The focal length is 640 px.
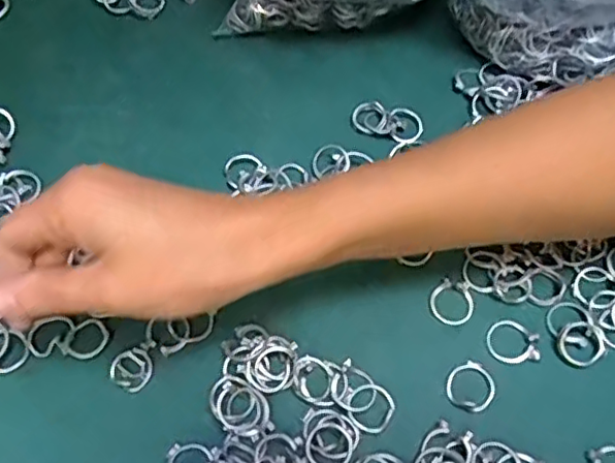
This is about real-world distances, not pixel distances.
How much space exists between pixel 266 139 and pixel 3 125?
6.05 inches

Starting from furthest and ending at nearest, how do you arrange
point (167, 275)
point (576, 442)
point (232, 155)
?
point (232, 155) → point (576, 442) → point (167, 275)

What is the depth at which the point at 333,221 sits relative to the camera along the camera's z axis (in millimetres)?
249

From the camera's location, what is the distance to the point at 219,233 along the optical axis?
0.241 m

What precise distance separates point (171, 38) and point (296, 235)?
0.226 metres

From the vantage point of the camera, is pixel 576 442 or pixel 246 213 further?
pixel 576 442

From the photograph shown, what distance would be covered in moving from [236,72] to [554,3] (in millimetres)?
188

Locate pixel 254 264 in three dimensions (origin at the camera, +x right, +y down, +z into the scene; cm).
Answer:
(-2.0, 1.2, 24.2)

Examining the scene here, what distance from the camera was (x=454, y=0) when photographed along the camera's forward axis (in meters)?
0.409

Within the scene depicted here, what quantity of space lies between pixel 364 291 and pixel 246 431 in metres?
0.091

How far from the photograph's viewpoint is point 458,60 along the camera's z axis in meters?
0.401

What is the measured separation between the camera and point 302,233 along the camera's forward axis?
24.7 cm

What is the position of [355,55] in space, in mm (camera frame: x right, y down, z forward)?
(30, -110, 401)

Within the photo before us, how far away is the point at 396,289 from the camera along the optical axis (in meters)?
0.330

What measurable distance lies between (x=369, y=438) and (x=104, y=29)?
11.83 inches

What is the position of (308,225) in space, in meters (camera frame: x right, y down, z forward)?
(0.000, -0.002, 0.247)

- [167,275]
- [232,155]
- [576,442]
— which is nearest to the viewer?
[167,275]

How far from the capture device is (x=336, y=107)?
385 millimetres

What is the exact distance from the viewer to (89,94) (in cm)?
38.8

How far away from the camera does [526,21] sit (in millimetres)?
368

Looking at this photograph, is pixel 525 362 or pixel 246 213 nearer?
pixel 246 213

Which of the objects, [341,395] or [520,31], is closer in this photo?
[341,395]

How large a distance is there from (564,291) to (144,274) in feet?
0.688
